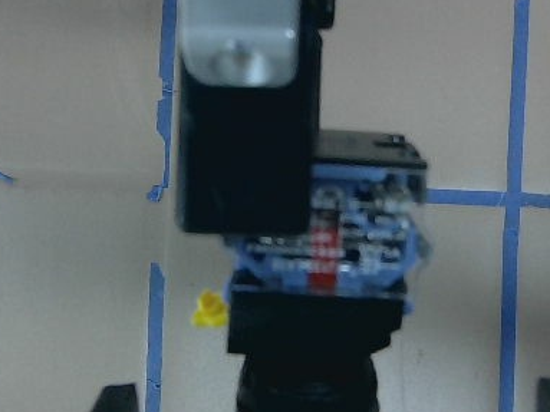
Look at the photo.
How far away from the viewer does pixel (98, 272) sit? Measure in meters.
0.461 meters
Straight-line distance, pixel (98, 272) to pixel (450, 336)? Measure in meters.
0.244 meters
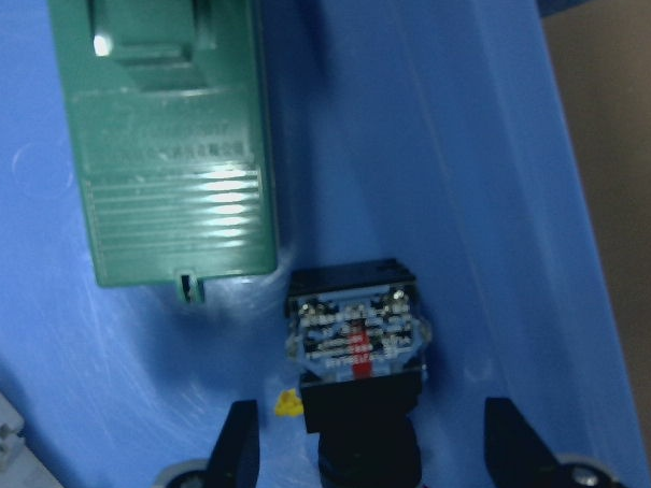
How far away from the viewer does pixel (22, 61) sit? Measure in meters.
0.135 meters
Straight-line distance, pixel (554, 100) to pixel (135, 429)? Measure in meters.
0.153 meters
